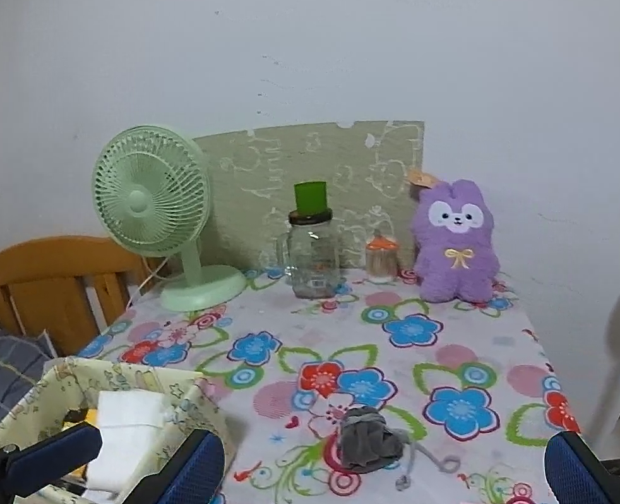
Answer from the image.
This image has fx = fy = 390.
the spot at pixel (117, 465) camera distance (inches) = 9.7
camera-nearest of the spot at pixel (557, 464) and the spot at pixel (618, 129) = spot at pixel (557, 464)
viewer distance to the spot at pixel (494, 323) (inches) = 20.3
